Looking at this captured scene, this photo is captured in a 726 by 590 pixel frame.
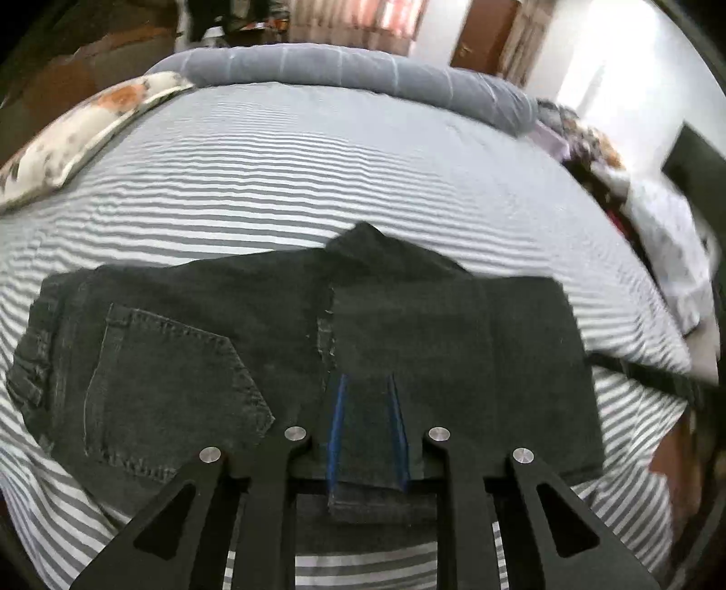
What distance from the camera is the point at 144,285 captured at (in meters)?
0.173

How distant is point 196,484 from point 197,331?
14.0 centimetres

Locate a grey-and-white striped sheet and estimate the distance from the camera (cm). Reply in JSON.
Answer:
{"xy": [318, 182], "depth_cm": 30.5}

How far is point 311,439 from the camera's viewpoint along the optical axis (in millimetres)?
74

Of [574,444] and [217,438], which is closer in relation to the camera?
[217,438]

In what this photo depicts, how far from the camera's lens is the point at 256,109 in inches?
17.46

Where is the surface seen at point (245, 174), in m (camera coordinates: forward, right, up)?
(0.290, -0.143, 0.161)

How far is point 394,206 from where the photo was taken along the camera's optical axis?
307 mm

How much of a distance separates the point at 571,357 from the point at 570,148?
7.367 feet

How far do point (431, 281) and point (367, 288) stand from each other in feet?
0.177

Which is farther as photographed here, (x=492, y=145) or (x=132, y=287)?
(x=492, y=145)

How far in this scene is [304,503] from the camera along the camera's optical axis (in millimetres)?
124

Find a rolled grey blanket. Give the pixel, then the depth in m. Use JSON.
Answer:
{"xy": [345, 73], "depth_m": 0.694}

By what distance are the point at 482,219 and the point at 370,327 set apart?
254 mm

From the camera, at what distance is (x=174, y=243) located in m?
0.210

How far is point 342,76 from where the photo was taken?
70.1cm

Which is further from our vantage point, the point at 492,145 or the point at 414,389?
the point at 492,145

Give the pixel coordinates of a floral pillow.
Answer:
[77,132]

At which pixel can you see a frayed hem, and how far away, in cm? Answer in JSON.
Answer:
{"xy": [328, 336], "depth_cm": 18.5}

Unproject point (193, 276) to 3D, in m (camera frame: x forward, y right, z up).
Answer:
(0.189, -0.133, 0.024)

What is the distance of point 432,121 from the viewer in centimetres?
61.6
